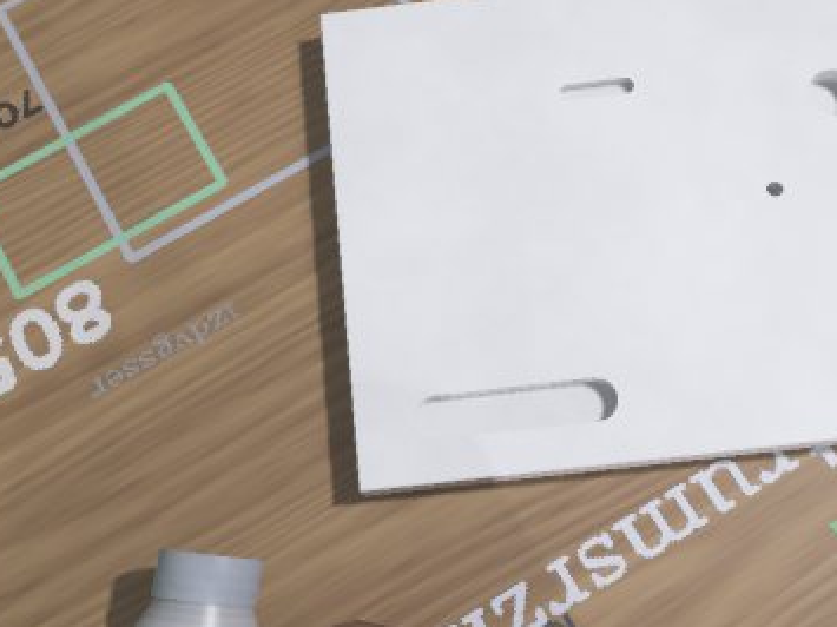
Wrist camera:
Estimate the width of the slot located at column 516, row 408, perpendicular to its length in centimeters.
1.4

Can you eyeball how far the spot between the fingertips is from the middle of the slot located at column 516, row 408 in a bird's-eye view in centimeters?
7.8

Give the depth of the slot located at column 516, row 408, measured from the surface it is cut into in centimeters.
0.6

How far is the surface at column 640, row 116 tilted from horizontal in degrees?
0

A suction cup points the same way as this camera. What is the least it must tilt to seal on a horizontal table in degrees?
17

